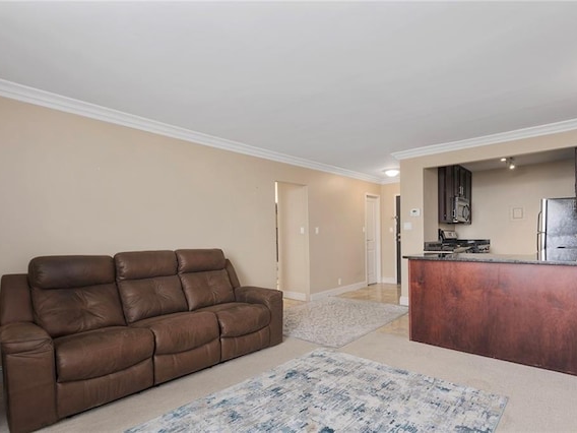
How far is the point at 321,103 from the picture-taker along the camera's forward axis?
321 centimetres

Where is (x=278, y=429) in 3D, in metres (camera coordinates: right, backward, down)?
(-0.06, -2.05, 1.29)

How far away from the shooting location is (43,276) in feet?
8.93

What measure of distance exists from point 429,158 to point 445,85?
7.82 feet

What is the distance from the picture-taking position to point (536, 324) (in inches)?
116

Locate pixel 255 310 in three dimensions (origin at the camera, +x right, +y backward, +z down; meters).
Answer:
(-0.32, -3.37, 0.93)

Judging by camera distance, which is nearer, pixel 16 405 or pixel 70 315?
pixel 16 405

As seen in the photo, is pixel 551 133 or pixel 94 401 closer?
pixel 94 401

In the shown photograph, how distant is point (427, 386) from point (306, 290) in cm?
340

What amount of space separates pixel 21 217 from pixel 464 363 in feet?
13.4

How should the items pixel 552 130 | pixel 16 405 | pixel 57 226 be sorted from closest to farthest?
pixel 16 405 → pixel 57 226 → pixel 552 130

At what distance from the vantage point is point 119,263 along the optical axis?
3.22m

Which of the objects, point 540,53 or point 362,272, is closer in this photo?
point 540,53

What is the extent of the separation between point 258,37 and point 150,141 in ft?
7.12

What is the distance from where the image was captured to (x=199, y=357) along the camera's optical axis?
9.50 ft

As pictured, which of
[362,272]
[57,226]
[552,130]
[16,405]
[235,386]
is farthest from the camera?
[362,272]

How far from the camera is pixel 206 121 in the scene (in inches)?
147

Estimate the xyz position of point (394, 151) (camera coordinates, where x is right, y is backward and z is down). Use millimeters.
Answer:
(1625, -5166, -986)

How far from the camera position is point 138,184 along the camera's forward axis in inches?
145

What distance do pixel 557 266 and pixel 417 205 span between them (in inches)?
96.0

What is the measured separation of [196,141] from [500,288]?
3.67 metres

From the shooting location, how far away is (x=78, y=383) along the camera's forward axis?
7.44ft

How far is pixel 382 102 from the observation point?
10.5ft
